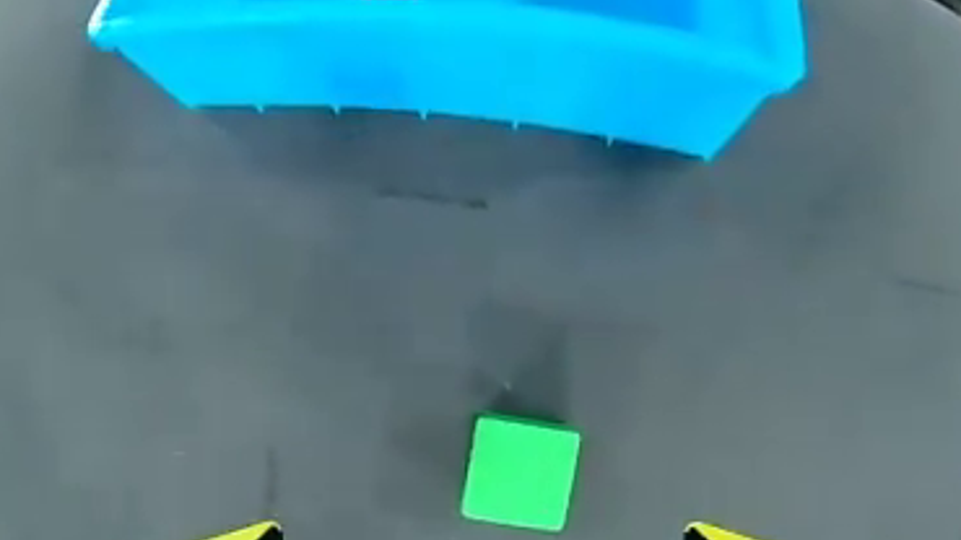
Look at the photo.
the green cube located at 518,471 measured width: 3.0 centimeters
the blue plastic box located at 463,86 z distance from camera: 16.4 centimeters
3D dist the blue plastic box located at 463,86 to the green cube located at 518,471: 12.0 centimeters
